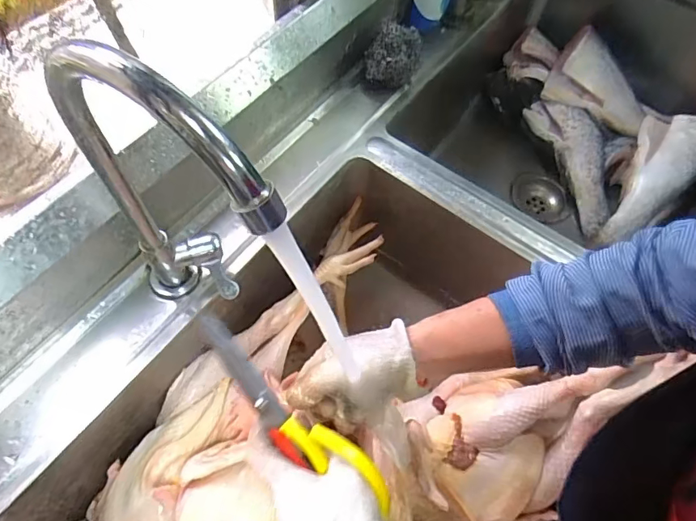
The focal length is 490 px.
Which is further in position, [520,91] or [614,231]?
[520,91]

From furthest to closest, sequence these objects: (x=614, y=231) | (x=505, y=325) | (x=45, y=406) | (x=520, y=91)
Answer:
(x=520, y=91) > (x=614, y=231) > (x=45, y=406) > (x=505, y=325)

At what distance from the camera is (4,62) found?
1.320ft

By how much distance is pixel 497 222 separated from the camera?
545 mm

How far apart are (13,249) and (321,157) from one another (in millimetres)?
373

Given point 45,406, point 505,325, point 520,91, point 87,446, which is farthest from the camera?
point 520,91

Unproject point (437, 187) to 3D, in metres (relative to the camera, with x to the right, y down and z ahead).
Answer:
(0.104, -0.085, 0.564)

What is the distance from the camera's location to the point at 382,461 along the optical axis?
0.43 m

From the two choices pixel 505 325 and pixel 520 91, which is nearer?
pixel 505 325

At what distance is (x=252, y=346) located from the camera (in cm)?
56.2

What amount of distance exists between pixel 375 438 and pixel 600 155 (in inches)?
26.51

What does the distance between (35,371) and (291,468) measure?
26.1 centimetres

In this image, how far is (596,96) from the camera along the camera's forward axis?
0.82m

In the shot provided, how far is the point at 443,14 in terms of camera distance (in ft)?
2.32

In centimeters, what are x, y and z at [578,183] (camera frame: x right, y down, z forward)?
(39.8, -13.4, 84.0)

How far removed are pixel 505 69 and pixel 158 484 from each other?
2.837 ft

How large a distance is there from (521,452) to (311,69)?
1.597 feet

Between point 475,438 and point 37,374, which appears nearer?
point 37,374

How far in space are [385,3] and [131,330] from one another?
50.2cm

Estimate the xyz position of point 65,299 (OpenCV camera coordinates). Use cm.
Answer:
(-25.8, 3.6, 44.5)

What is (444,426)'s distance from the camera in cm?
54.2

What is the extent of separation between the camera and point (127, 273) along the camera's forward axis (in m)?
0.48

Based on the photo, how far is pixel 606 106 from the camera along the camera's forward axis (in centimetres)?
83.5
